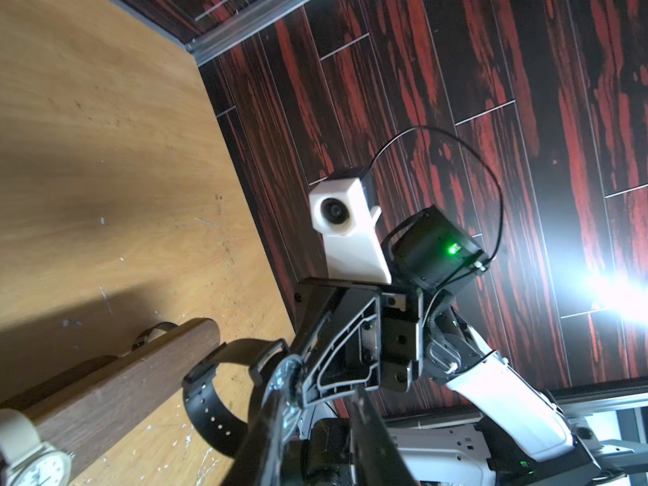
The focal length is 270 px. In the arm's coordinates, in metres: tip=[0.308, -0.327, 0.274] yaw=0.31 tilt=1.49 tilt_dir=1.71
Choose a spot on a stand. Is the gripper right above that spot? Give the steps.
Stand: pixel (116, 390)
Where the gripper would land: (7, 471)
Gap right in the image: about 0.034 m
Gap up in the image: about 0.054 m
Image right, in the arm's axes = (cos(yaw), sin(yaw)) = (cos(0.31), sin(0.31)) = (0.952, 0.305)
Image up, in the arm's axes = (-sin(yaw), cos(yaw)) = (-0.305, 0.952)
Move = gap right * image right + gap up * image up = 0.034 * (0.952, 0.305) + 0.054 * (-0.305, 0.952) = (0.016, 0.062) m
Target = tip + move = (0.308, -0.327) + (0.016, 0.062) = (0.324, -0.265) m
Distance to move = sqrt(0.016^2 + 0.062^2) = 0.064 m
Lined up (within 0.02 m)? 0.064 >= 0.02, so no
